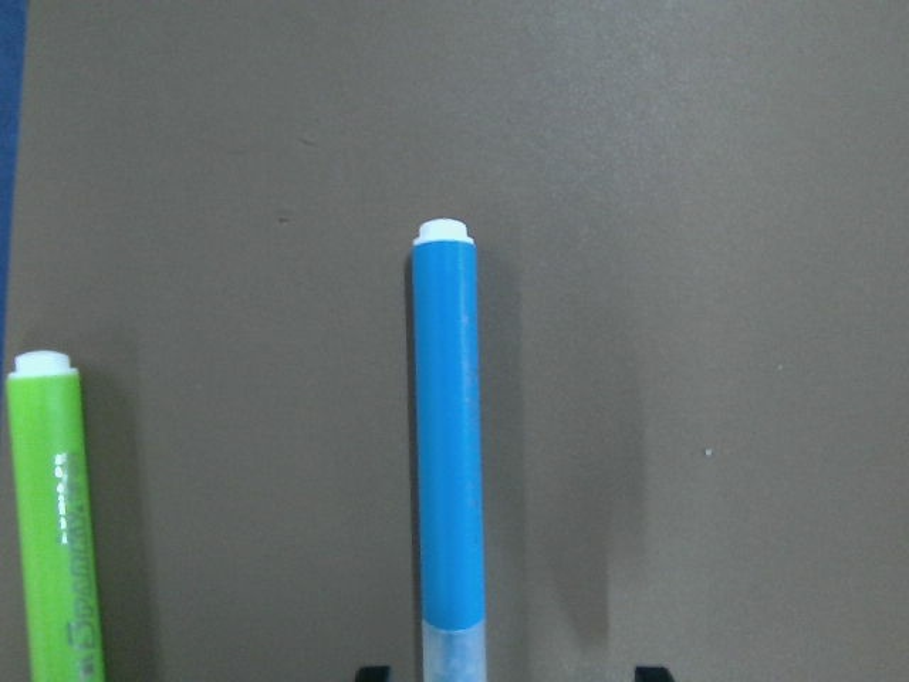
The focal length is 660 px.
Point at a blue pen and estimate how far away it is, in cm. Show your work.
Pixel: (443, 247)
Edge pixels: (418, 451), (479, 449)
Size in the image = sqrt((479 - 418)^2 + (451 - 449)^2) = 61 px
Real size ≈ 1.5 cm
Distance from the camera = focal length * real size / size in the image = 660 * 1.5 / 61 = 16.2 cm
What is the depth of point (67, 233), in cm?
16.6
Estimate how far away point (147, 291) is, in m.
0.17
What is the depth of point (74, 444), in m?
0.16
